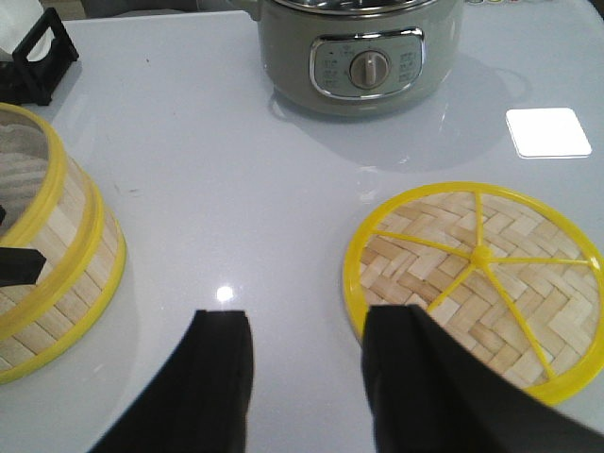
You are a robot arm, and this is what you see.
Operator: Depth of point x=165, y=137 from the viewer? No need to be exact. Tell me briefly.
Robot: Somewhere near 58 centimeters.
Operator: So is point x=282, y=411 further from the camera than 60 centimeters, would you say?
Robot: No
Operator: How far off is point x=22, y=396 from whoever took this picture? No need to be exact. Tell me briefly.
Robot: 38 centimeters, roughly.
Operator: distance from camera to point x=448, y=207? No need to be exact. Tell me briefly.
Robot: About 44 centimeters from the camera.
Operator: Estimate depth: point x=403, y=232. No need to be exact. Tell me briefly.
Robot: 42 centimeters from the camera.
